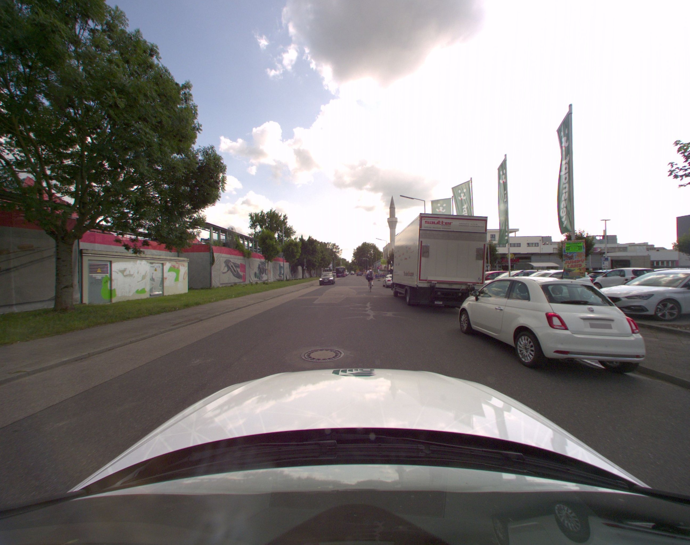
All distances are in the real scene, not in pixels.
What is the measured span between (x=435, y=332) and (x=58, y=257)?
16116 mm

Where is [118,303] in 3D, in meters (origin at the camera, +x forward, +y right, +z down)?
(13.85, -12.41, 1.72)

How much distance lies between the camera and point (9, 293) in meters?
9.84

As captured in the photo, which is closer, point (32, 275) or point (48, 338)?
point (48, 338)

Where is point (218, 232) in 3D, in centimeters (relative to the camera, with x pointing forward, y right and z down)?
(2668, -1354, -393)

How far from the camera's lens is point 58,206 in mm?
6788

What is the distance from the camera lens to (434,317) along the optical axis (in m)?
8.78

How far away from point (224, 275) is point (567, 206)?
26.6 m

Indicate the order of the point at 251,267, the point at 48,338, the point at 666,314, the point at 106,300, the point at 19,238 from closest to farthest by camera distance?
the point at 48,338, the point at 666,314, the point at 19,238, the point at 106,300, the point at 251,267

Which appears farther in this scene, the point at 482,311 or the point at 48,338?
the point at 48,338

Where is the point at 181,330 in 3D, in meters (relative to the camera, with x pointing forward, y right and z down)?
(7.93, -5.15, 1.80)

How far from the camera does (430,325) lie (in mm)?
7261

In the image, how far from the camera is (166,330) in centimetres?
784

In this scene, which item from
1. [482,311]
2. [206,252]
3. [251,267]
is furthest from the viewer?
[251,267]

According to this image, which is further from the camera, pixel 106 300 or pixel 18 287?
pixel 106 300

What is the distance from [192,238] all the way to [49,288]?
6.14 meters

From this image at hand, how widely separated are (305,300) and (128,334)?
311 inches

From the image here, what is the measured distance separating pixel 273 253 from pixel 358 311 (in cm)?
2481

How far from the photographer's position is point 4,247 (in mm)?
9657

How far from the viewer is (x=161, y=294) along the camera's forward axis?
58.0 feet

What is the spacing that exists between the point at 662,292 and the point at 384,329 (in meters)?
8.25

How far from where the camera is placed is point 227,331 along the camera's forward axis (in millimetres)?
6996

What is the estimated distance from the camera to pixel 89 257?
12.9m
